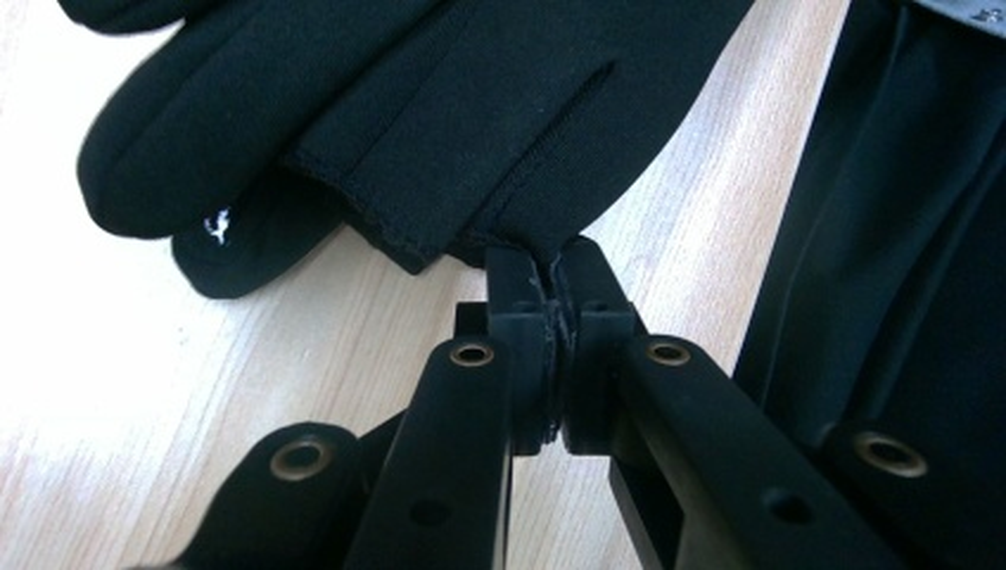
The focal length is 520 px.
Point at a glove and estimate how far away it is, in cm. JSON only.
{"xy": [451, 124], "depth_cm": 11.3}
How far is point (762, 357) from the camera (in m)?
0.197
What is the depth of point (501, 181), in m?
0.100
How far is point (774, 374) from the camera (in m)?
0.195
